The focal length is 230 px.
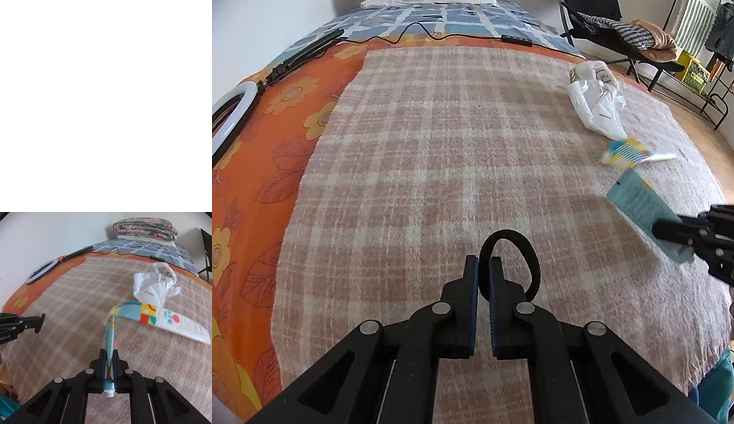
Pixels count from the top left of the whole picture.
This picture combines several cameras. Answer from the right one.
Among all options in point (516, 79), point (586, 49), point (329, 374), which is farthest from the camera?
point (586, 49)

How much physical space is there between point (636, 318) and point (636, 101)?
408 mm

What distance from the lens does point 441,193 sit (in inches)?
6.56

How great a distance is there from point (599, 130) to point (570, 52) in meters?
0.444

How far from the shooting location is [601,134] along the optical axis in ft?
0.767

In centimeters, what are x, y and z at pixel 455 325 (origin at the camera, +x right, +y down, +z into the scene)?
(-0.6, 4.0, 7.4)

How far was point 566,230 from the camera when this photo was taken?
0.534 ft

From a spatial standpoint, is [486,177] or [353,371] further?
[486,177]

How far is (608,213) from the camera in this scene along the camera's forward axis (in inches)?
6.90

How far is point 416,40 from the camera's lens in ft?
1.118

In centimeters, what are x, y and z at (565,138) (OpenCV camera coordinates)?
(9.6, -7.6, 21.8)

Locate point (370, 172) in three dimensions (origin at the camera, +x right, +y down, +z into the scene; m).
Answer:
(-0.082, -0.030, 0.169)

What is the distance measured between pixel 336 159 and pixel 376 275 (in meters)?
0.112

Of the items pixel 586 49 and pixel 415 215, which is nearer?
pixel 415 215

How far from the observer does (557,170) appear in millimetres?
192

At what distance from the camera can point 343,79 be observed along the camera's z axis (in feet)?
0.847

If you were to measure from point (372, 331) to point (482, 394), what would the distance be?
87mm

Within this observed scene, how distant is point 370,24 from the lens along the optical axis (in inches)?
19.75

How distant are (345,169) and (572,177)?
196 mm

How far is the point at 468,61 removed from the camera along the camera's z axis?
0.281m

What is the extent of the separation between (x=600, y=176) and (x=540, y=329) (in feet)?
0.593

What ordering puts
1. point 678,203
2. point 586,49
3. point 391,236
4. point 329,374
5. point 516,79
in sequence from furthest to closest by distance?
point 586,49 → point 516,79 → point 678,203 → point 391,236 → point 329,374

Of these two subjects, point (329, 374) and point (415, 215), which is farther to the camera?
point (415, 215)
